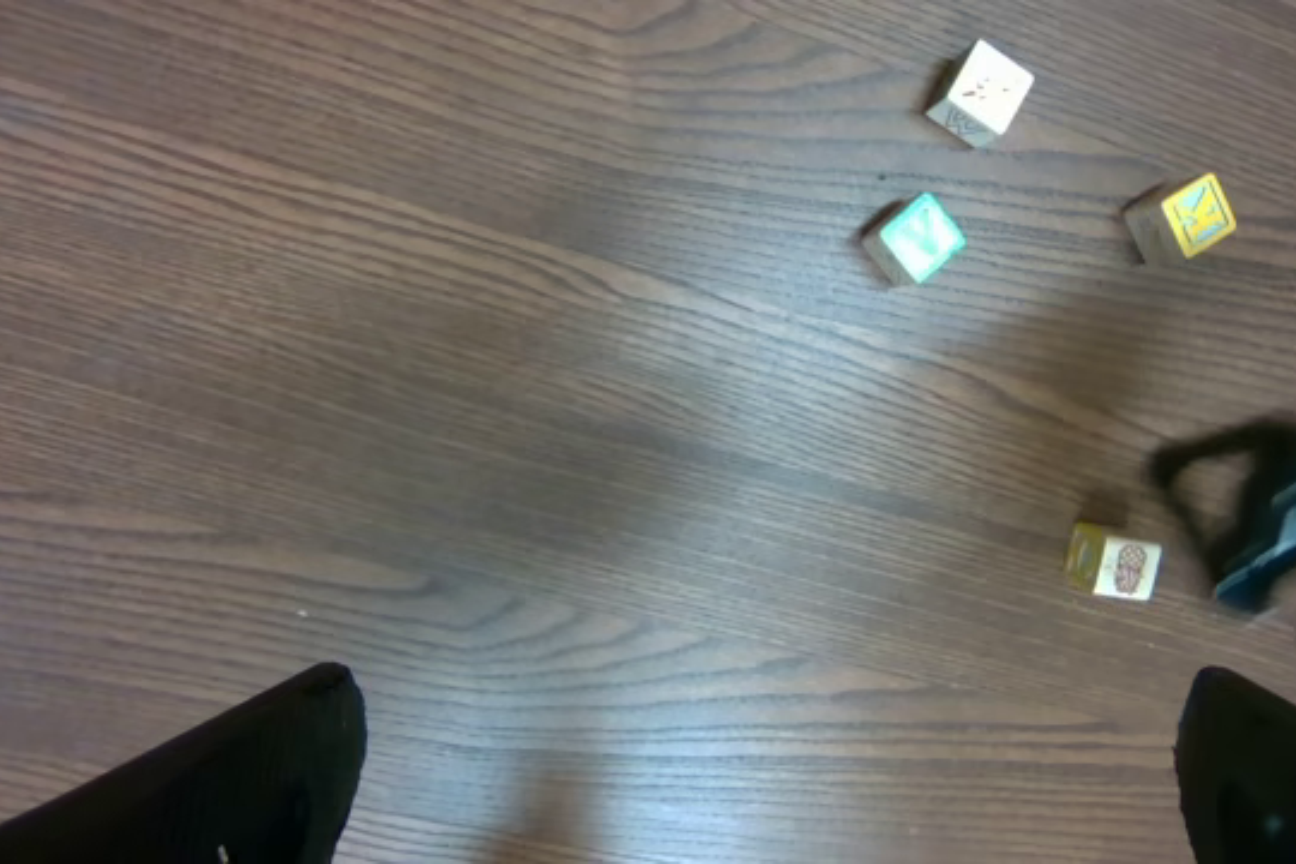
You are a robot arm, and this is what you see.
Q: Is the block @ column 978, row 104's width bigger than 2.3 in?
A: no
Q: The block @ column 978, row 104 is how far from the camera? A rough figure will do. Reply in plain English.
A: 13 in.
